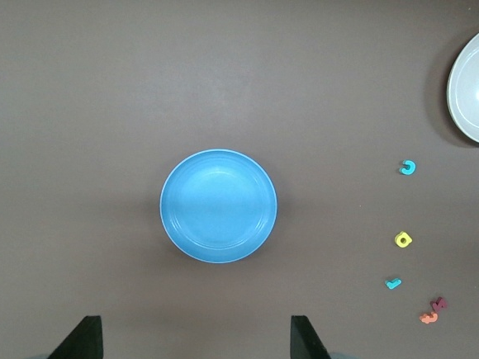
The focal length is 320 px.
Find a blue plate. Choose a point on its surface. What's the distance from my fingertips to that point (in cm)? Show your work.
Where the fingertips would meet: pixel (197, 322), depth ≈ 16.4 cm
Blue plate: pixel (219, 206), depth ≈ 56.3 cm
Ahead = object depth - fingertip depth = 56.3 - 16.4 = 39.9 cm
Right of the fingertips ≈ 1.4 cm
Down from the fingertips ≈ -5.3 cm
Distance = √(ahead² + right² + down²) = √(39.9² + 1.4² + (-5.3)²) = 40.3 cm
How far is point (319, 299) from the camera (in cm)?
60.5
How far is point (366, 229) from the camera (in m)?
0.580
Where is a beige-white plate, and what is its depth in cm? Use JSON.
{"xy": [467, 91], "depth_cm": 53.2}
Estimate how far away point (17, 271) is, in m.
0.583
